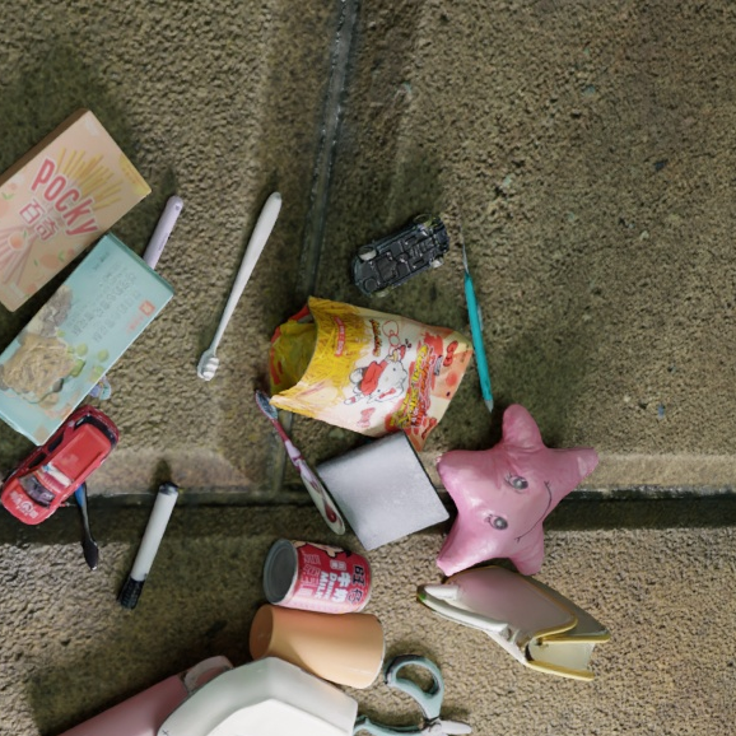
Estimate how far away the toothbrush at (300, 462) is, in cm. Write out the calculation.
Edge pixels: (259, 390), (342, 534)
Real size across the view ≈ 16.3 cm
Apparent size = √((342 − 259)² + (534 − 390)²) = 166 px
Focal length ≈ 1170 px
Depth = focal length × real size ÷ apparent size = 1170 × 16.3 ÷ 166 = 114.9 cm
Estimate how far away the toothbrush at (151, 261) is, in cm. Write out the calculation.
Edge pixels: (178, 194), (98, 399)
Real size across the view ≈ 19.1 cm
Apparent size = √((178 − 98)² + (399 − 194)²) = 220 px
Depth = focal length × real size ÷ apparent size = 1170 × 19.1 ÷ 220 = 101.6 cm
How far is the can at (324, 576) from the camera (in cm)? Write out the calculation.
Edge pixels: (262, 570), (371, 586)
Real size across the view ≈ 11.0 cm
Apparent size = √((371 − 262)² + (586 − 570)²) = 110 px
Depth = focal length × real size ÷ apparent size = 1170 × 11.0 ÷ 110 = 117.0 cm
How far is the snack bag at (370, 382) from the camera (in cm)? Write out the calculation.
Edge pixels: (270, 340), (455, 393)
Real size across the view ≈ 18.4 cm
Apparent size = √((455 − 270)² + (393 − 340)²) = 192 px
Depth = focal length × real size ÷ apparent size = 1170 × 18.4 ÷ 192 = 112.1 cm
